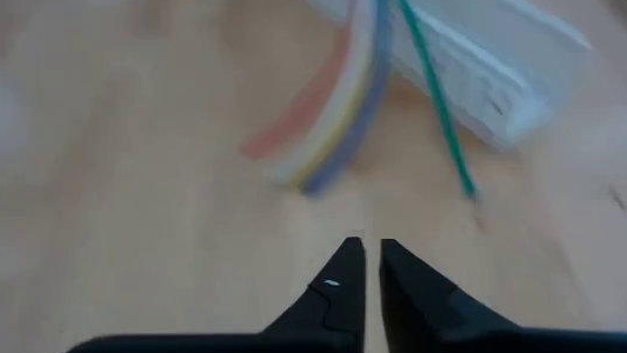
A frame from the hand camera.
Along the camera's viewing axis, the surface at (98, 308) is 7.1 in out.
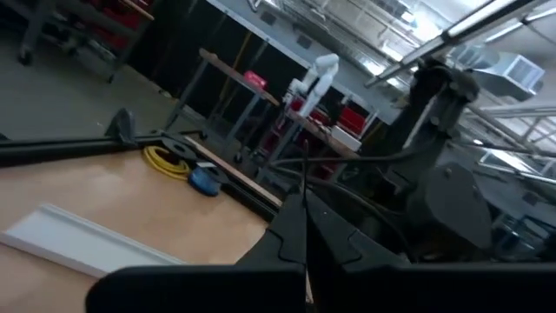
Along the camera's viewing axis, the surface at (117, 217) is 12.1 in out.
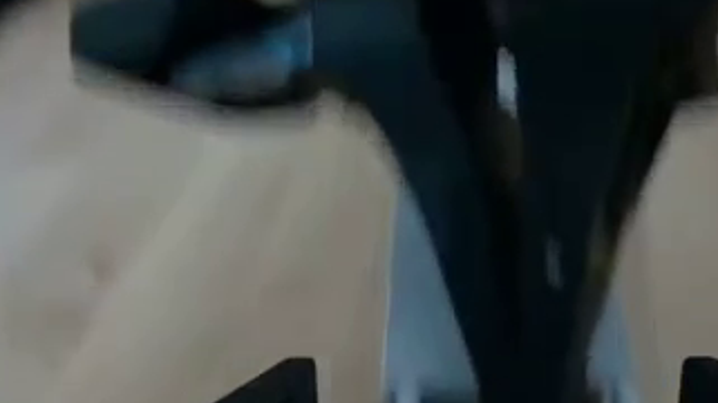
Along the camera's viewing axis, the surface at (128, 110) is 13.4 in out.
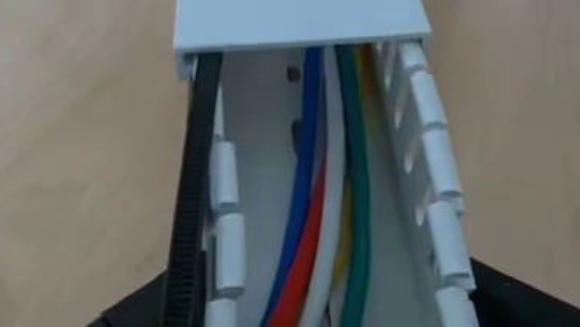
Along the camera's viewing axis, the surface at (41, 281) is 5.0 in out.
